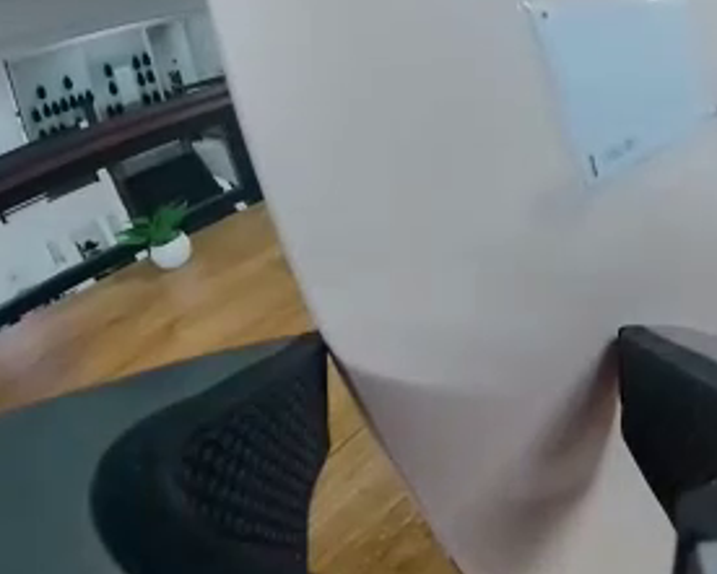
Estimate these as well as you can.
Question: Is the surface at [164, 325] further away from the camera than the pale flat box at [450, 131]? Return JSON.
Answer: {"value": true}

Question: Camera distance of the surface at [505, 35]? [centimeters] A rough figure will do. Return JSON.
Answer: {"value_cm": 7}

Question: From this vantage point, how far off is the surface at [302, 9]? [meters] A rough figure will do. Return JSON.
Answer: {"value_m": 0.07}

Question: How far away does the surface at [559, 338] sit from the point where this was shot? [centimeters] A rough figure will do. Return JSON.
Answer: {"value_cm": 9}

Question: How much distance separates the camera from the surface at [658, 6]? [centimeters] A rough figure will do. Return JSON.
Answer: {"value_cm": 8}

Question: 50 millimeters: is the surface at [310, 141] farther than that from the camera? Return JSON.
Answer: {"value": true}

